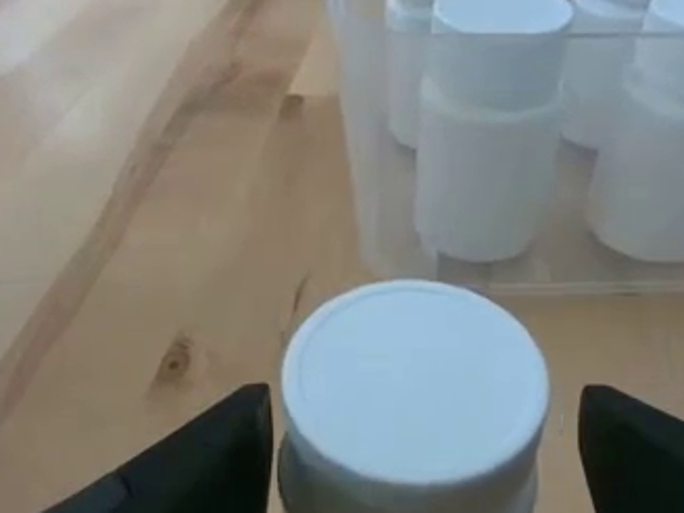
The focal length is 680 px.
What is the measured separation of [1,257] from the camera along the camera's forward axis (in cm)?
23.5

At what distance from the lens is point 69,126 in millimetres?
306

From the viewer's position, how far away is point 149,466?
76 millimetres

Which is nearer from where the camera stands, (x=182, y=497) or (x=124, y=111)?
(x=182, y=497)

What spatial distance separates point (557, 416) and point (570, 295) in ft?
0.164

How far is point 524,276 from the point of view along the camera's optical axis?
21.3 centimetres

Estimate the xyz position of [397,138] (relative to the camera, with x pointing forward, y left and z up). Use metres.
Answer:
(0.186, -0.015, 0.032)

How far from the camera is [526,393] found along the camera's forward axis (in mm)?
91

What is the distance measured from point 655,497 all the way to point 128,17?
40.3cm

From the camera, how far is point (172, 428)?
0.587 feet

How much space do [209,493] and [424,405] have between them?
31 mm

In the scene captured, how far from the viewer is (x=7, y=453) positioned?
173 millimetres

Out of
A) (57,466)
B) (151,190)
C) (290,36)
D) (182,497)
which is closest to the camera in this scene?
(182,497)

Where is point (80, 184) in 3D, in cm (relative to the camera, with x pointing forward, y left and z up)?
(26.9, 10.2, 2.8)

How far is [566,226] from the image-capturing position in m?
0.202

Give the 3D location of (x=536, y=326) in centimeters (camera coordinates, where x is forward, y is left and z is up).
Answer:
(20.4, -6.0, -2.2)

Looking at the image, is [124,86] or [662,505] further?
[124,86]

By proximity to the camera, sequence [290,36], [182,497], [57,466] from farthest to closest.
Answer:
[290,36], [57,466], [182,497]

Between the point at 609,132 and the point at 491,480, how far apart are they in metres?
0.126

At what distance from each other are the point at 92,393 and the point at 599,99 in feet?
0.518

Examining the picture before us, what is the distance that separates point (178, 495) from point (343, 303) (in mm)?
43

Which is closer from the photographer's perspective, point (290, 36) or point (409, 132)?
point (409, 132)

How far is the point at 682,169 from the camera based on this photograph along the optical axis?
184 millimetres
